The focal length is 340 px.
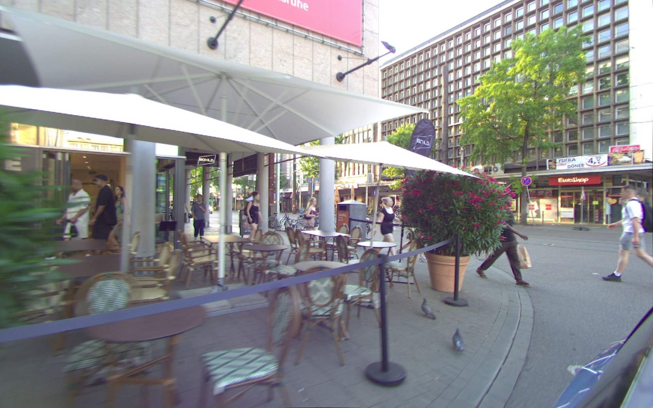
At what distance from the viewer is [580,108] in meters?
23.8

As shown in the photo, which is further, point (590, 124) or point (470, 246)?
point (590, 124)

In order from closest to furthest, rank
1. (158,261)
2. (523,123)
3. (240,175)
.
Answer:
(158,261) < (240,175) < (523,123)

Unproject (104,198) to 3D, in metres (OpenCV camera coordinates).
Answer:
(-4.36, -0.03, 6.76)

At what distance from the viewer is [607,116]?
75.8 feet

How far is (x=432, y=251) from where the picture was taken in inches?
239

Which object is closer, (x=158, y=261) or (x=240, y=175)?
(x=158, y=261)

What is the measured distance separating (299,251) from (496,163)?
1016 inches

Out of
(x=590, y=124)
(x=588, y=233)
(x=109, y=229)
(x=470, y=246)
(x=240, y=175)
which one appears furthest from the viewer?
(x=590, y=124)

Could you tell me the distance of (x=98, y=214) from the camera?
6707 millimetres

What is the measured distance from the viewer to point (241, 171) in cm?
1474

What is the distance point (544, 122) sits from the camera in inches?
912

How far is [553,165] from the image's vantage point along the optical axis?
2392cm

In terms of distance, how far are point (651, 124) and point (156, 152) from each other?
29.6m

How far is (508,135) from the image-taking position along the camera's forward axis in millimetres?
23745

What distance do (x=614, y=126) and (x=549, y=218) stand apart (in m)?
7.30

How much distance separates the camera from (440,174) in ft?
105

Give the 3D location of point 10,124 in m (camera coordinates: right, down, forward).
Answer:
(-1.48, -0.34, 1.60)

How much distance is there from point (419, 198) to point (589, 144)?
25694 millimetres

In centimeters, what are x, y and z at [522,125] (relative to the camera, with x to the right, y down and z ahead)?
(1468, -530, 2479)

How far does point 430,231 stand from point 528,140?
87.2 feet

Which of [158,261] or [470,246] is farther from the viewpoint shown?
[158,261]

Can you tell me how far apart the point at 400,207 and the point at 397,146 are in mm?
1824
